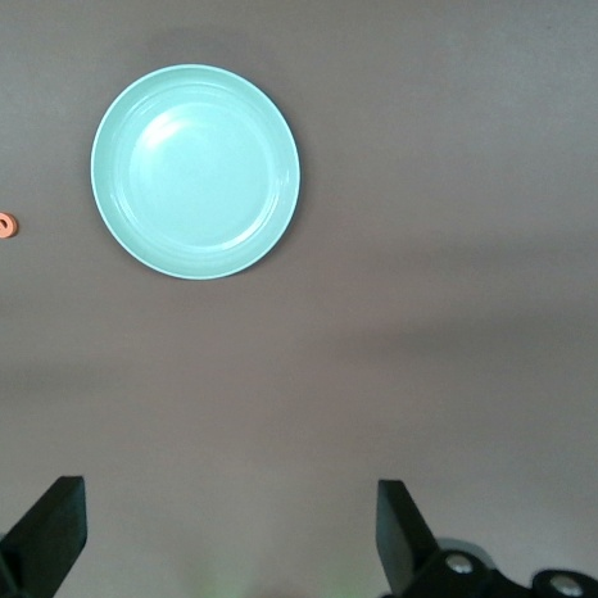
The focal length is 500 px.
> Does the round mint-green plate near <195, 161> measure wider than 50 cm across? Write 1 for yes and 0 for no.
0
